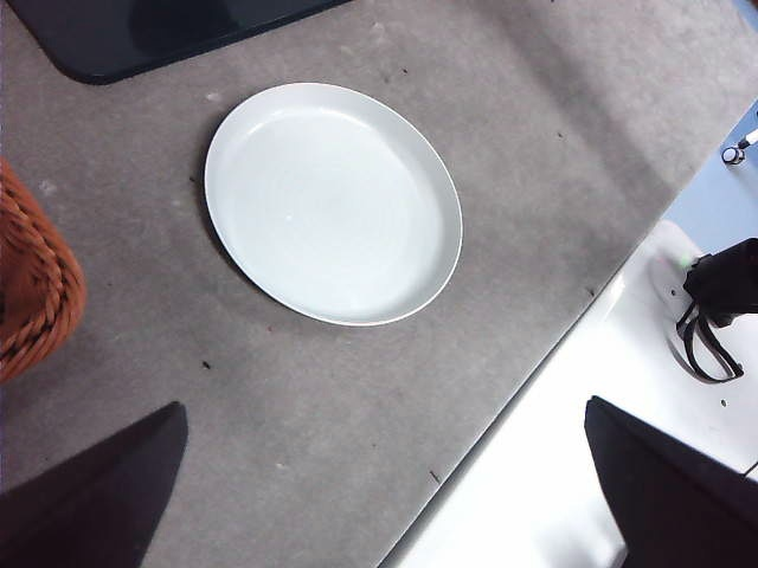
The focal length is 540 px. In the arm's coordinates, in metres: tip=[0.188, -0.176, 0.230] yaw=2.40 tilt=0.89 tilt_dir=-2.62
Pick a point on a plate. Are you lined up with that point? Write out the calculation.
Plate: pixel (333, 200)
Going straight down, the gripper lands at: (254, 502)
Error right in the picture: about 0.030 m
Error up in the picture: about 0.201 m
Picture right, in the arm's axes = (cos(yaw), sin(yaw)) = (cos(2.40), sin(2.40)) = (-0.737, 0.675)
Picture up, in the arm's axes = (-sin(yaw), cos(yaw)) = (-0.675, -0.737)
Move = error right * picture right + error up * picture up = 0.030 * (-0.737, 0.675) + 0.201 * (-0.675, -0.737) = (-0.158, -0.128) m
Target = tip + move = (0.188, -0.176) + (-0.158, -0.128) = (0.030, -0.304) m
Length of the move = sqrt((-0.158)^2 + (-0.128)^2) = 0.203 m
Lined up (within 0.02 m)? 0.203 >= 0.02, so no
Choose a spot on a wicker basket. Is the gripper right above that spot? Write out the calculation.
Wicker basket: pixel (43, 292)
Going straight down, the gripper lands at: (254, 502)
Error right in the picture: about -0.111 m
Error up in the picture: about 0.076 m
Picture right, in the arm's axes = (cos(yaw), sin(yaw)) = (cos(2.40), sin(2.40)) = (-0.737, 0.675)
Picture up, in the arm's axes = (-sin(yaw), cos(yaw)) = (-0.675, -0.737)
Move = error right * picture right + error up * picture up = -0.111 * (-0.737, 0.675) + 0.076 * (-0.675, -0.737) = (0.031, -0.131) m
Target = tip + move = (0.188, -0.176) + (0.031, -0.131) = (0.219, -0.307) m
Length of the move = sqrt(0.031^2 + (-0.131)^2) = 0.135 m
Lined up (within 0.02 m)? 0.135 >= 0.02, so no
